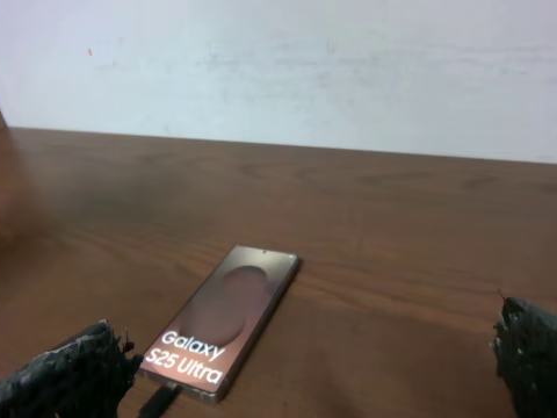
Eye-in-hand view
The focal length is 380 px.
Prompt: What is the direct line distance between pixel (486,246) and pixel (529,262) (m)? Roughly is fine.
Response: 0.04 m

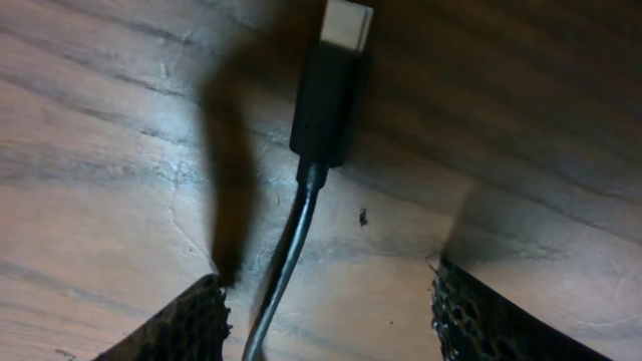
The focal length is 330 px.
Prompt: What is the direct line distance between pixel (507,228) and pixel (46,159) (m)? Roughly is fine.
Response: 0.12 m

